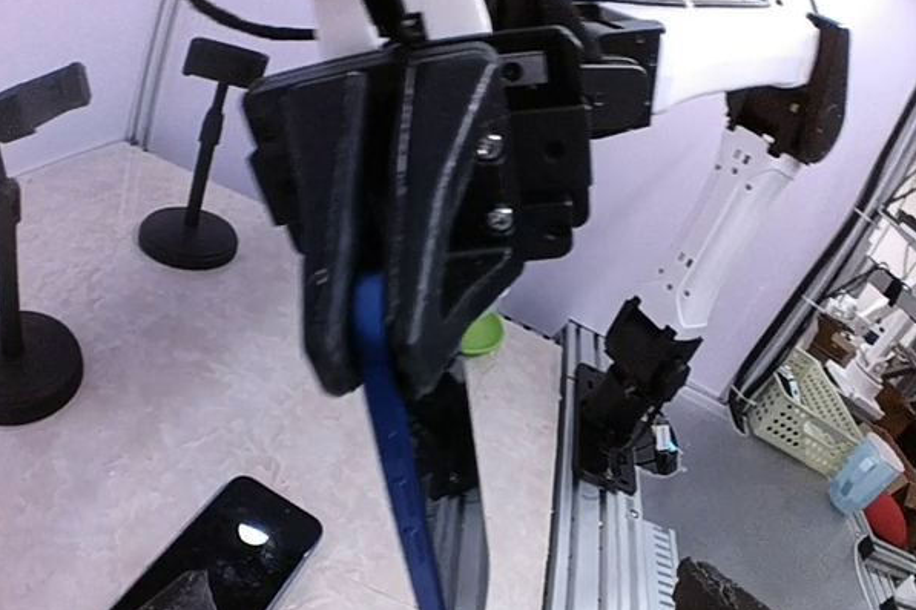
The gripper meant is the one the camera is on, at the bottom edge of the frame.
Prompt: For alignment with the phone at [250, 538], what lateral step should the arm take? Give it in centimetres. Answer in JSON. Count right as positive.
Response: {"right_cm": -11.6}

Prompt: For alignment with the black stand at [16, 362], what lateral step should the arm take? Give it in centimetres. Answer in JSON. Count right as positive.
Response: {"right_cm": -30.7}

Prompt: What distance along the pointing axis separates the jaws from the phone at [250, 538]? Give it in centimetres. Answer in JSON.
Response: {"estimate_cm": 15.6}

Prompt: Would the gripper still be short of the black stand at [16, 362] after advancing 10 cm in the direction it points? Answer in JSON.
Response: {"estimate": true}

